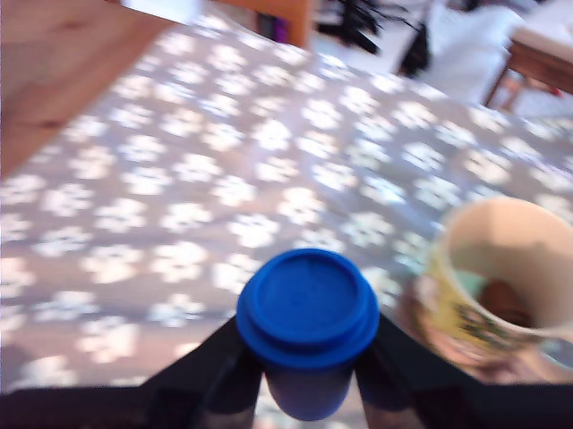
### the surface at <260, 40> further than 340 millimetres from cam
yes

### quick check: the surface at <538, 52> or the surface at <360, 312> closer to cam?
the surface at <360, 312>

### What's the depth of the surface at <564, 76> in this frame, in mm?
963 millimetres

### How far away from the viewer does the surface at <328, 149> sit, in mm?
355 millimetres

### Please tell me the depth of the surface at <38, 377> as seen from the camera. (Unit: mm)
242 millimetres

